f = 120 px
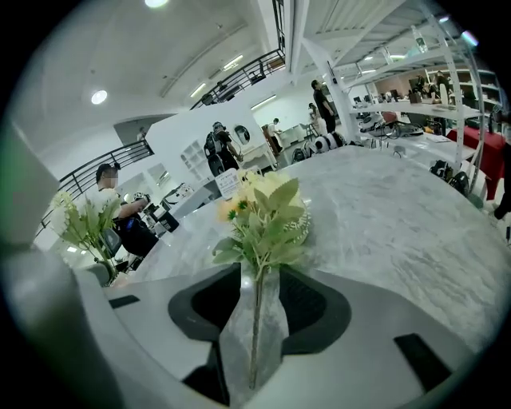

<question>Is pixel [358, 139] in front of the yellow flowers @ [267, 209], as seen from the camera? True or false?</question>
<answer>false</answer>
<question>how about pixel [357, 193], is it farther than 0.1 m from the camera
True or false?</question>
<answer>true</answer>
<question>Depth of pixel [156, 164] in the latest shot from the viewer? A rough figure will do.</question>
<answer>Approximately 3.43 m.</answer>
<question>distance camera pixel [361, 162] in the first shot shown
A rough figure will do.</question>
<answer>Around 0.26 m.</answer>
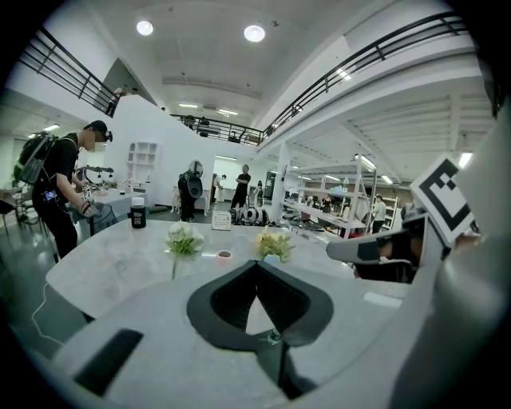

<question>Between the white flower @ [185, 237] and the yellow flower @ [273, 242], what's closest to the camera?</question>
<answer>Pretty sure it's the white flower.</answer>
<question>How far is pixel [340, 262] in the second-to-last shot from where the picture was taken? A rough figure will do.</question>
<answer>Close to 0.13 m.</answer>
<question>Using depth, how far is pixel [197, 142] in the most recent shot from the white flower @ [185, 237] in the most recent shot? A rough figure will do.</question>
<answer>Around 3.75 m.</answer>
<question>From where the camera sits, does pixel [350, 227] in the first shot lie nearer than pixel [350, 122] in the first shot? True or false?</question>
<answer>true</answer>
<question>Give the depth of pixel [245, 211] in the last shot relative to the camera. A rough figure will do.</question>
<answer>About 3.21 m from the camera.</answer>
